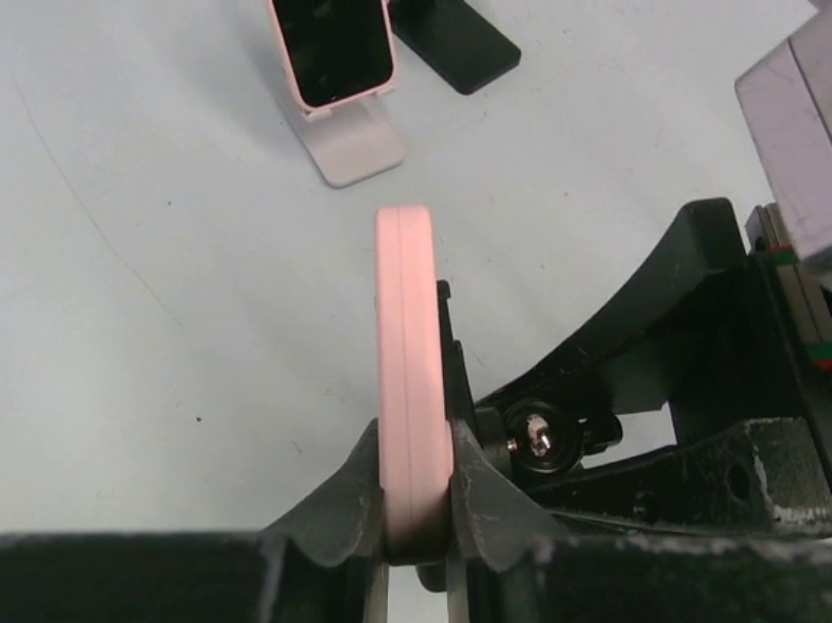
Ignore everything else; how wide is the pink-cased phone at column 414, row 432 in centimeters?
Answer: 1.2 cm.
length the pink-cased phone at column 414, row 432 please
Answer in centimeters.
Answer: 7.1 cm.
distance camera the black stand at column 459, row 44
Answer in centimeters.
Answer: 47.8 cm.
